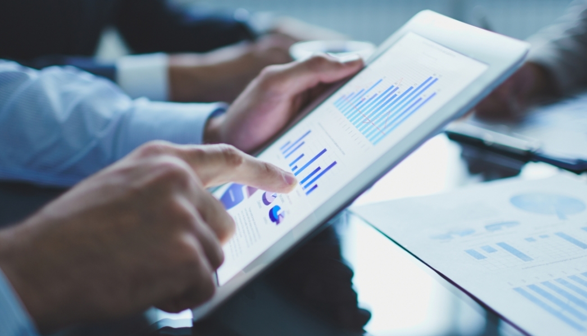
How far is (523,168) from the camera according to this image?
0.58 metres

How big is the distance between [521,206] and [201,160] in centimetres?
30

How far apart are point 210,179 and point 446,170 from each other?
1.10 feet

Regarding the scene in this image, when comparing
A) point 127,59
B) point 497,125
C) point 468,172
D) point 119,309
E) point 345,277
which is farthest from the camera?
point 127,59

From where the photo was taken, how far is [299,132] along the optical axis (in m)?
0.50

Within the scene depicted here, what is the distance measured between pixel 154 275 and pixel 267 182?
0.35ft

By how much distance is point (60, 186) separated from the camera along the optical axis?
59 centimetres

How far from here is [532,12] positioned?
236 cm

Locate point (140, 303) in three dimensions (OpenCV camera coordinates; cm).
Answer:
(-8, 7, 28)

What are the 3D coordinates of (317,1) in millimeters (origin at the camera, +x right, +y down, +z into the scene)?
(109, -773, 2347)

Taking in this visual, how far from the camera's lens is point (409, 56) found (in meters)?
0.46

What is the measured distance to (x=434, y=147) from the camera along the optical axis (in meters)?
0.67

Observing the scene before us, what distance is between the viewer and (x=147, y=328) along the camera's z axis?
1.05 ft

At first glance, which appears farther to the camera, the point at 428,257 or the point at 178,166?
the point at 428,257

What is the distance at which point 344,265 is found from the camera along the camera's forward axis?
1.28ft

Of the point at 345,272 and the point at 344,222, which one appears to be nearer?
the point at 345,272

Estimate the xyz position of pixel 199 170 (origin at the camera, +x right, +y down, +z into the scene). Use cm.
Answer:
(-6, 0, 34)

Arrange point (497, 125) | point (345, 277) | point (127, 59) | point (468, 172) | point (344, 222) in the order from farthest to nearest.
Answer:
point (127, 59)
point (497, 125)
point (468, 172)
point (344, 222)
point (345, 277)

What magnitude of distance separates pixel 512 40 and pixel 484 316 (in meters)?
0.19

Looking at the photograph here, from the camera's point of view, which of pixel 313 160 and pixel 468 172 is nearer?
pixel 313 160

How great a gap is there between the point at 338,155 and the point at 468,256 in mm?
122

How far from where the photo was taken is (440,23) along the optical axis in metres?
0.48

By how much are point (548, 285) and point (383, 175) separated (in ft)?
0.42
